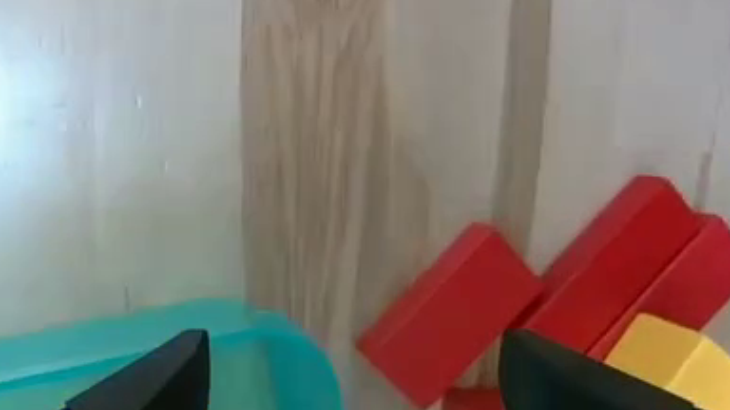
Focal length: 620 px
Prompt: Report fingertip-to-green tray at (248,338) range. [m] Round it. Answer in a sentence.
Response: It's 0.10m.

